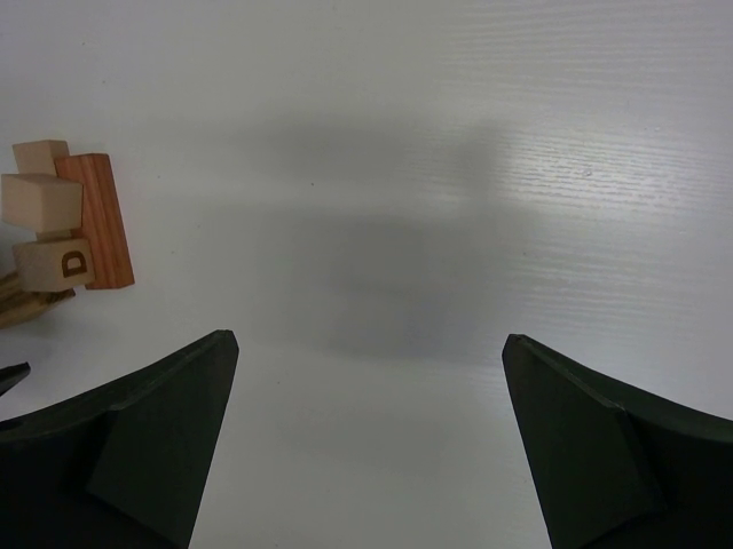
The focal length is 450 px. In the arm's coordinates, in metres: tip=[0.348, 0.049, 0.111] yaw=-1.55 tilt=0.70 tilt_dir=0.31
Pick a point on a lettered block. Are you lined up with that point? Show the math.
Lettered block: pixel (57, 265)
Where the gripper would land if it went straight down: (417, 276)
Gap right in the picture: about -0.215 m
Gap up in the picture: about 0.006 m
Picture right, in the arm's axes = (cos(yaw), sin(yaw)) = (cos(-1.55), sin(-1.55)) = (0.021, -1.000)
Picture up, in the arm's axes = (-sin(yaw), cos(yaw)) = (1.000, 0.021)
Move = gap right * picture right + gap up * picture up = -0.215 * (0.021, -1.000) + 0.006 * (1.000, 0.021) = (0.001, 0.215) m
Target = tip + move = (0.348, 0.049) + (0.001, 0.215) = (0.349, 0.264) m
Distance to move = sqrt(0.001^2 + 0.215^2) = 0.215 m
Lined up (within 0.02 m)? 0.215 >= 0.02, so no
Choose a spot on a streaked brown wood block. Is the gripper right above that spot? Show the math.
Streaked brown wood block: pixel (103, 228)
Where the gripper would land if it went straight down: (417, 276)
Gap right in the picture: about -0.204 m
Gap up in the picture: about 0.027 m
Picture right, in the arm's axes = (cos(yaw), sin(yaw)) = (cos(-1.55), sin(-1.55)) = (0.021, -1.000)
Picture up, in the arm's axes = (-sin(yaw), cos(yaw)) = (1.000, 0.021)
Move = gap right * picture right + gap up * picture up = -0.204 * (0.021, -1.000) + 0.027 * (1.000, 0.021) = (0.023, 0.205) m
Target = tip + move = (0.348, 0.049) + (0.023, 0.205) = (0.371, 0.254) m
Distance to move = sqrt(0.023^2 + 0.205^2) = 0.206 m
Lined up (within 0.02 m)? 0.206 >= 0.02, so no
